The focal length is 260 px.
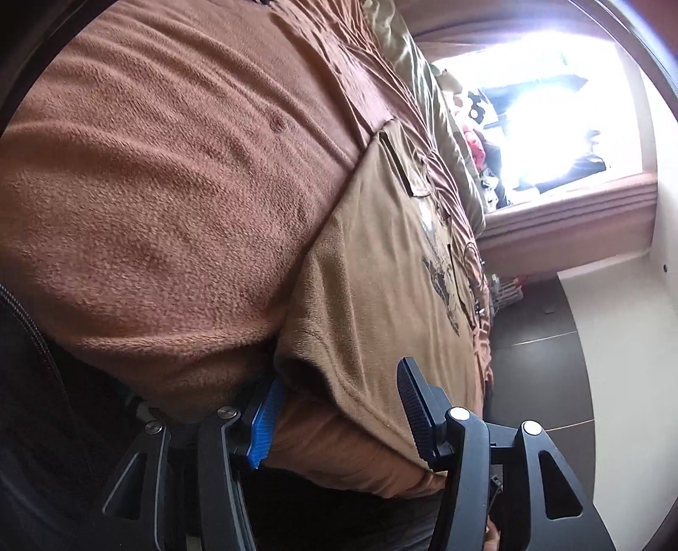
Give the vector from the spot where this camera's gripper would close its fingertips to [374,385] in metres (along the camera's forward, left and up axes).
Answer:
(0.028, -0.022, -0.024)

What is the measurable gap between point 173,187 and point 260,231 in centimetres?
4.7

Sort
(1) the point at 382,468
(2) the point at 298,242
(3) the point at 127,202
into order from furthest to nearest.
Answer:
(1) the point at 382,468 → (2) the point at 298,242 → (3) the point at 127,202

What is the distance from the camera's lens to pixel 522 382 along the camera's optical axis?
4.617ft

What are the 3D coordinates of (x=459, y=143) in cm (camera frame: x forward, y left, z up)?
(138.7, -78.6, 98.5)

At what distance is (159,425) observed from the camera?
2.44 inches

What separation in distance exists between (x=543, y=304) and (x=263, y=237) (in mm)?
2294

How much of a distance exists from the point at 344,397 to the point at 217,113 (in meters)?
0.161

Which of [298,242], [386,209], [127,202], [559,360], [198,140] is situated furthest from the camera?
[559,360]

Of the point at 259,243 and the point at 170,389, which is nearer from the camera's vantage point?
the point at 170,389

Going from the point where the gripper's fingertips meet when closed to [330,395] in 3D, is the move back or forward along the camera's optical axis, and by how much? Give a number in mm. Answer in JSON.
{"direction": "back", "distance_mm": 21}

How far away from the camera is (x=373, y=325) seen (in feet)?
0.574

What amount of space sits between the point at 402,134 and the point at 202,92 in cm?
49.5

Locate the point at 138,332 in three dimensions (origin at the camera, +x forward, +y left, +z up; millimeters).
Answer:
(65, 65, -12)

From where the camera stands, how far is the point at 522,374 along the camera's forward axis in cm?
144.5

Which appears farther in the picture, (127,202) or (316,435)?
(316,435)

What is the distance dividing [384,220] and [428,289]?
0.393 feet

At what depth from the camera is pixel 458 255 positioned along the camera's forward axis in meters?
0.704

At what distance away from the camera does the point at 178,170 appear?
3.20 inches

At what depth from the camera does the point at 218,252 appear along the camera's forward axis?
0.095 metres

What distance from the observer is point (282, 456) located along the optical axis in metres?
0.114

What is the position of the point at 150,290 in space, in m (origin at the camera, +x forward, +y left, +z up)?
(0.070, 0.063, 0.001)

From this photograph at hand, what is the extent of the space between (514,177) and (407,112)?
212.2 centimetres

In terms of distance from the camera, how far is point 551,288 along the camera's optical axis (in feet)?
5.570

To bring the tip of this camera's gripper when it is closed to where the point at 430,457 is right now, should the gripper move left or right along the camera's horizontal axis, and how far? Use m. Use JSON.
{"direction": "right", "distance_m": 0.029}

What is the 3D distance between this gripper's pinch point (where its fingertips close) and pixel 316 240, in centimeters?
6.7

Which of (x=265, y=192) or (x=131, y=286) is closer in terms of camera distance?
(x=131, y=286)
